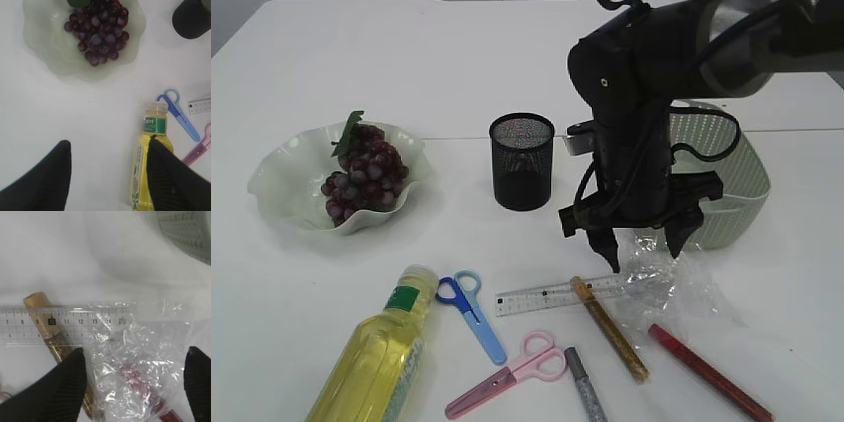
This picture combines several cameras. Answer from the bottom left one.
TCP lateral offset to the plastic sheet located at <144, 355> - 0.01 meters right
remaining stroke from the jaw tips to the plastic sheet located at <144, 355> - 0.06 meters
